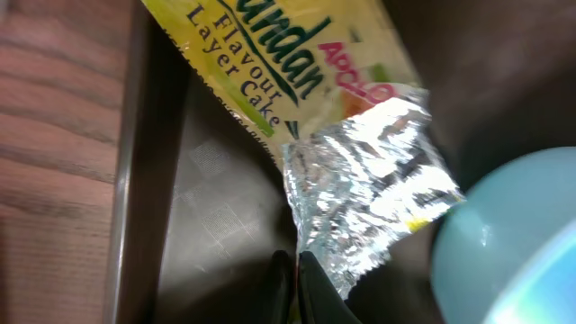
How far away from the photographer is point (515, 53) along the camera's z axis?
0.11 meters

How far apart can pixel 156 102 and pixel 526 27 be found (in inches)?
5.16

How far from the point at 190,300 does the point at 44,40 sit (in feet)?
0.36

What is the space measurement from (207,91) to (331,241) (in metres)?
0.07

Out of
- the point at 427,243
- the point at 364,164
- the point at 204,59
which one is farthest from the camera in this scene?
the point at 427,243

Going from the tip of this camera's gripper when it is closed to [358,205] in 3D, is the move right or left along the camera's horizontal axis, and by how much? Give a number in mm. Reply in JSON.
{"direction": "right", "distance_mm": 27}

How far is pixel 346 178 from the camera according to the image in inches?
4.10

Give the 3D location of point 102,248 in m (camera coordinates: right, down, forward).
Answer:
(-0.075, 0.034, 0.115)

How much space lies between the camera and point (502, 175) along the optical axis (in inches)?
4.46

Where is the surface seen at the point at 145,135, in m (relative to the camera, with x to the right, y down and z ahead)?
(-0.046, -0.009, 0.093)

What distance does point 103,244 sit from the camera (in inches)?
4.51

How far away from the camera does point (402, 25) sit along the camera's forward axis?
98mm

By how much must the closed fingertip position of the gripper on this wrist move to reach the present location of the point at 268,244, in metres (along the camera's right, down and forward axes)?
(-0.008, 0.000, 0.026)

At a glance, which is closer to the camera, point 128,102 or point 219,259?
point 128,102

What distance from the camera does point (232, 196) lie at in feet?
0.37

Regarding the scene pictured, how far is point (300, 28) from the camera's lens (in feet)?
0.28

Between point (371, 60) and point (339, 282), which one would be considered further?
point (339, 282)

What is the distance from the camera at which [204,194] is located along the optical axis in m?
0.11

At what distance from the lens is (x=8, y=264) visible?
0.11 m

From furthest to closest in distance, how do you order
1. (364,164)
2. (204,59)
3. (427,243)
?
(427,243)
(364,164)
(204,59)

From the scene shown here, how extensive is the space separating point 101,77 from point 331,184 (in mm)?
83

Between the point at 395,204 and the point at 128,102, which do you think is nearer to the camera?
the point at 128,102

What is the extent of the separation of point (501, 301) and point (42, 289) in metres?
0.17

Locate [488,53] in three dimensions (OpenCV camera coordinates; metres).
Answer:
(0.072, -0.040, 0.105)

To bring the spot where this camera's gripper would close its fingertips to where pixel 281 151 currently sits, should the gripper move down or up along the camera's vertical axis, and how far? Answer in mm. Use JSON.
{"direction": "up", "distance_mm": 37}

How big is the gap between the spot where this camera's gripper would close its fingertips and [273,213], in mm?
26

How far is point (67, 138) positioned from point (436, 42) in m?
0.13
